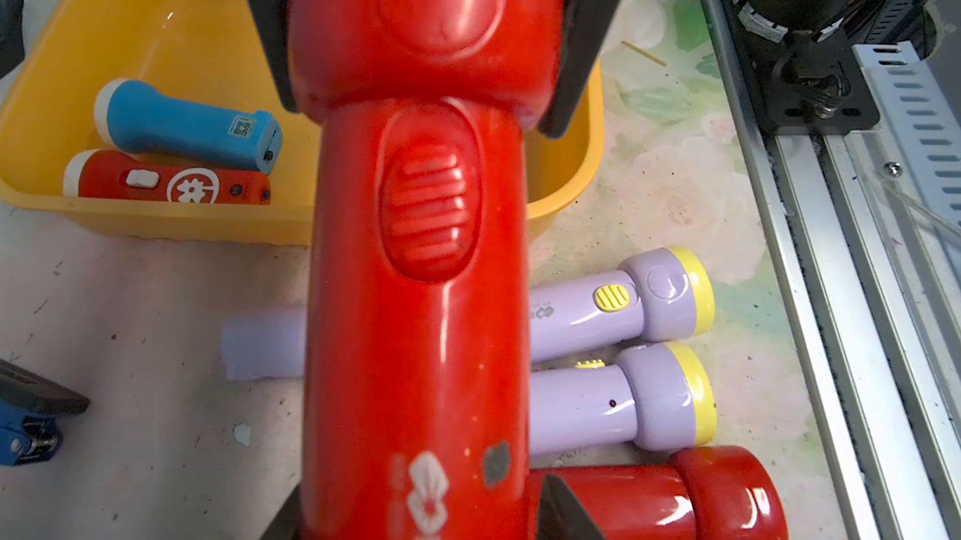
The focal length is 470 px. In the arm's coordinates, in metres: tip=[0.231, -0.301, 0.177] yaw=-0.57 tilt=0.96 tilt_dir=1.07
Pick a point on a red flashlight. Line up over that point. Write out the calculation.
Red flashlight: pixel (419, 275)
Where the gripper would land: (428, 483)
Offset right in the image ≈ 0.003 m
Offset up in the image ≈ 0.022 m
Image right, in the arm's axes = (cos(yaw), sin(yaw)) = (cos(-0.57), sin(-0.57)) = (0.842, -0.540)
Image up, in the arm's axes = (-sin(yaw), cos(yaw)) = (0.540, 0.842)
Move = offset right · image right + offset up · image up = 0.003 · (0.842, -0.540) + 0.022 · (0.540, 0.842) = (0.014, 0.017) m
Goal = tip + move = (0.231, -0.301) + (0.014, 0.017) = (0.245, -0.284) m
Length of the move = √(0.014² + 0.017²) = 0.022 m
Lined up before the move (within 0.02 m)? 0.022 ≥ 0.02, so no
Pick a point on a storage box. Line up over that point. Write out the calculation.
Storage box: pixel (46, 55)
Where the gripper would land: (428, 483)
Offset right in the image ≈ -0.252 m
Offset up in the image ≈ 0.226 m
Image right, in the arm's axes = (cos(yaw), sin(yaw)) = (cos(-0.57), sin(-0.57)) = (0.842, -0.540)
Image up, in the arm's axes = (-sin(yaw), cos(yaw)) = (0.540, 0.842)
Move = offset right · image right + offset up · image up = -0.252 · (0.842, -0.540) + 0.226 · (0.540, 0.842) = (-0.090, 0.326) m
Goal = tip + move = (0.231, -0.301) + (-0.090, 0.326) = (0.141, 0.025) m
Length of the move = √((-0.090)² + 0.326²) = 0.338 m
Lined up before the move (within 0.02 m)? 0.338 ≥ 0.02, so no
